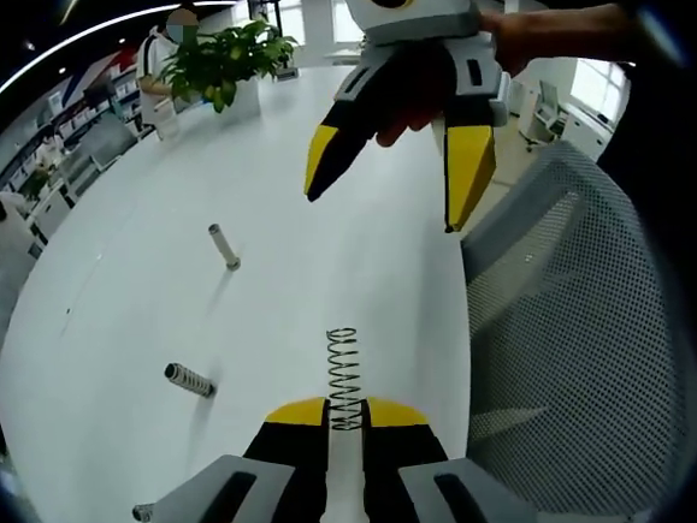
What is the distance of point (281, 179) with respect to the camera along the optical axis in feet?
1.198

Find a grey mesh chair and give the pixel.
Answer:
(574,333)

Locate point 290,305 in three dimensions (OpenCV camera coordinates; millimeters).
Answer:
(-53, 40, 227)

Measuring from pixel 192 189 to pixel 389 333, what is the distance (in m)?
0.407

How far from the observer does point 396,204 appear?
0.313 meters

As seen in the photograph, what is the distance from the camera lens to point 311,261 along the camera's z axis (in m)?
0.259

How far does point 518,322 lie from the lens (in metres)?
0.205

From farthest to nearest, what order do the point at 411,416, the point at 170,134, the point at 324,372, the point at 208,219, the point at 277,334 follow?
1. the point at 170,134
2. the point at 208,219
3. the point at 277,334
4. the point at 324,372
5. the point at 411,416

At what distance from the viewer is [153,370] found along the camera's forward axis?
0.182m

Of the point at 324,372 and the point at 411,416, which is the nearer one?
the point at 411,416

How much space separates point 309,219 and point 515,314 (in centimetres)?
25.3

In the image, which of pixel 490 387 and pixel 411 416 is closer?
pixel 411 416

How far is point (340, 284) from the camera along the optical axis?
0.240 m

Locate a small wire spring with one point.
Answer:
(343,370)

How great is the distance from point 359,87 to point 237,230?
229mm

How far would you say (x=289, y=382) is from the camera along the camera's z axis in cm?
18.2

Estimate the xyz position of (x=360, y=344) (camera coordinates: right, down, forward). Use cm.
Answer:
(1.0, 6.8, 20.1)

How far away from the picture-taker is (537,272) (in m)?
0.197

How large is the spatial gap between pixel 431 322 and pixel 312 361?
10.7 centimetres
